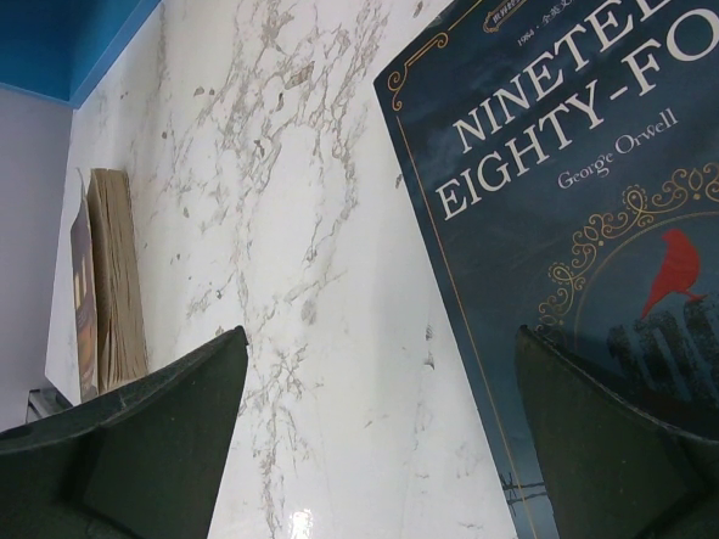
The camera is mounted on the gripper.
> hmm, the navy Nineteen Eighty-Four at (x=608, y=226)... left of my hand or right?
Right.
> How much reach is still needed along the approach axis to get level with the navy Nineteen Eighty-Four at (x=608, y=226)?
About 1.9 cm.
